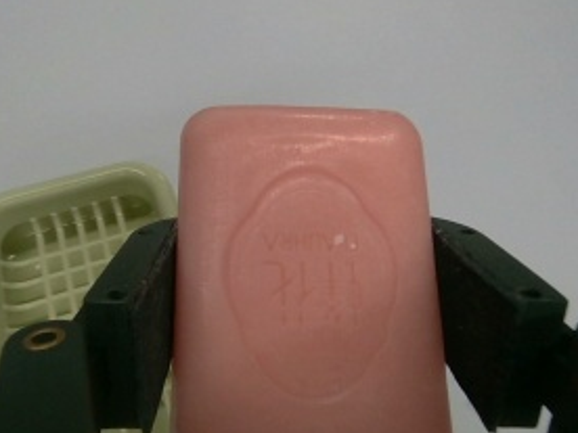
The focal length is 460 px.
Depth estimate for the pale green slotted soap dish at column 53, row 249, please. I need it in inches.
7.4 in
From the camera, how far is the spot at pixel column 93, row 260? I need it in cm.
18.8 cm
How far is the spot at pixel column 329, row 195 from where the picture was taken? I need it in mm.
86 mm
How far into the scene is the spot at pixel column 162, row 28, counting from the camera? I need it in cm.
28.1 cm
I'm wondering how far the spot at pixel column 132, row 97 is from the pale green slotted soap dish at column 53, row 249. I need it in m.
0.105 m
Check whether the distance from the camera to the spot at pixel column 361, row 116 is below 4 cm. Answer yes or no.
No
